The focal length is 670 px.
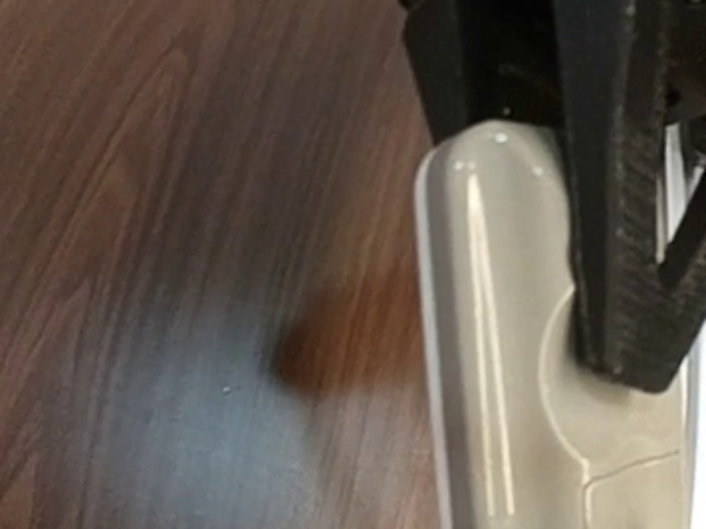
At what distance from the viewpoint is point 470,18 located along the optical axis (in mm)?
123

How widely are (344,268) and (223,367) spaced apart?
0.070 meters

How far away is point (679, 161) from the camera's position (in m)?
0.342

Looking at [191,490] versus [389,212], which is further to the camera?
[389,212]

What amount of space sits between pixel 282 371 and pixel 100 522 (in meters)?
0.101

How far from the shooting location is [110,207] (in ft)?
1.004

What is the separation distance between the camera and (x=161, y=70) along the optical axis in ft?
1.118

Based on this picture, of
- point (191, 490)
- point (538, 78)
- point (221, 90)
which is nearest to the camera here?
point (538, 78)

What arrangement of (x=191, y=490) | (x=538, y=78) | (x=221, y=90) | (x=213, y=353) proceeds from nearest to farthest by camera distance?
(x=538, y=78) < (x=191, y=490) < (x=213, y=353) < (x=221, y=90)

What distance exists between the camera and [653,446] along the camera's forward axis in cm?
9.3

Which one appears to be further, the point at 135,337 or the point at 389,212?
the point at 389,212

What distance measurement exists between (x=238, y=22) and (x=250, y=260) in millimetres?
147

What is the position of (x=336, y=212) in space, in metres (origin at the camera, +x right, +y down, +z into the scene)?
(-0.008, -0.024, 0.313)

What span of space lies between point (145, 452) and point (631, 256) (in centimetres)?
23.0

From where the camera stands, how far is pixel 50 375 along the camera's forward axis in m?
0.272

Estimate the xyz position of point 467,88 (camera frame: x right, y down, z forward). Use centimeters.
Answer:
(2.1, -3.3, 12.0)

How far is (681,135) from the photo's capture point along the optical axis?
34.6 centimetres

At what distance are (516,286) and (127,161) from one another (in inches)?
10.59

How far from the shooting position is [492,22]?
0.411ft

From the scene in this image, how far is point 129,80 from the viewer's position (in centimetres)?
33.7

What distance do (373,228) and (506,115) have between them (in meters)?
0.185

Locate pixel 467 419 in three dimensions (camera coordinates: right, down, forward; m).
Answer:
(0.015, 0.021, 0.090)

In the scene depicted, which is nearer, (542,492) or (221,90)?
(542,492)
